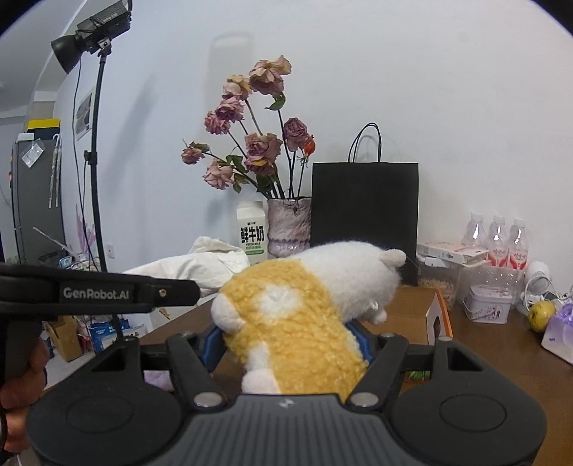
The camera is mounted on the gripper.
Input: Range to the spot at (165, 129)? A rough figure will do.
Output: 0.97 m
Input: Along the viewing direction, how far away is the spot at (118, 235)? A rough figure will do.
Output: 1.34 m
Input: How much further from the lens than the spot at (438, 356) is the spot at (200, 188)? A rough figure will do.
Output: 0.87 m
